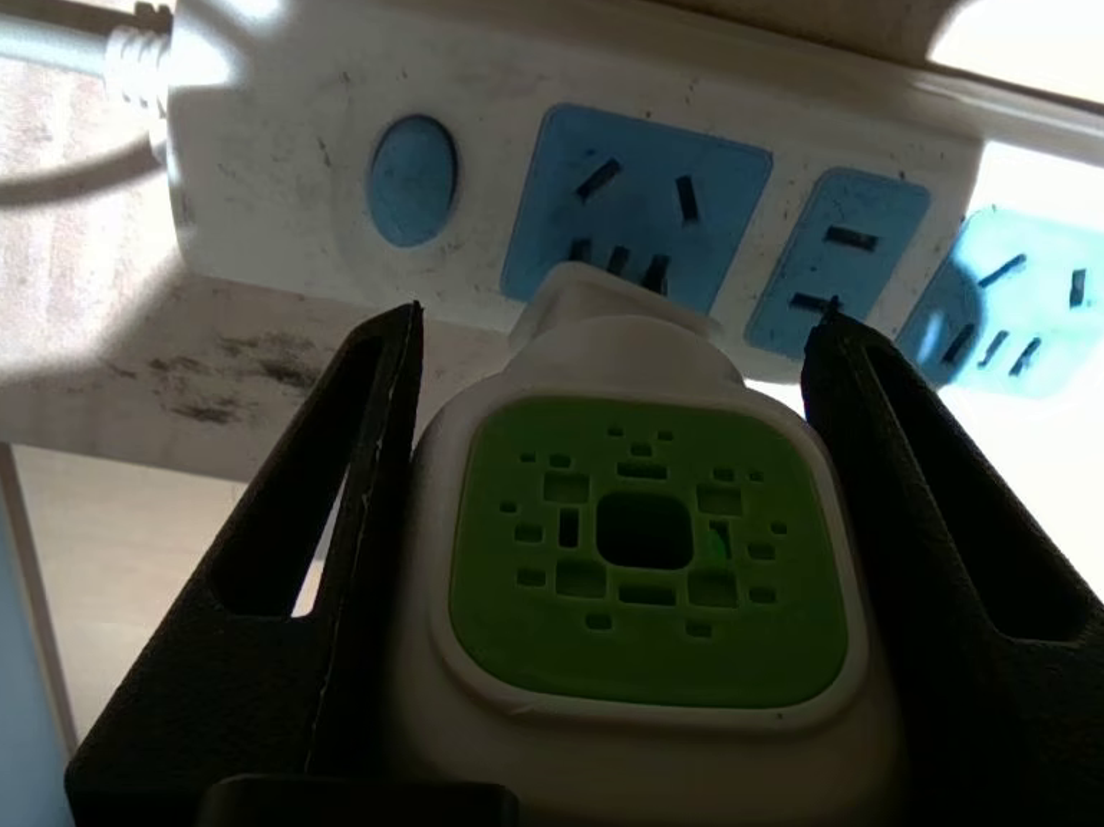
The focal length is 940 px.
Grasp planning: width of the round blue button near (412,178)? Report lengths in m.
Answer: 0.014 m
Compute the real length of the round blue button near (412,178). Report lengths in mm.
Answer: 21 mm
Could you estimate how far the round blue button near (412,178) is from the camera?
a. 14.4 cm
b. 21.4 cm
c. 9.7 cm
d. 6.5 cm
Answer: a. 14.4 cm
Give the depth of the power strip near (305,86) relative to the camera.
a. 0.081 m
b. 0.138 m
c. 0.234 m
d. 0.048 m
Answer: b. 0.138 m
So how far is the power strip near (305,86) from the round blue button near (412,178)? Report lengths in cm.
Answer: 2.1 cm
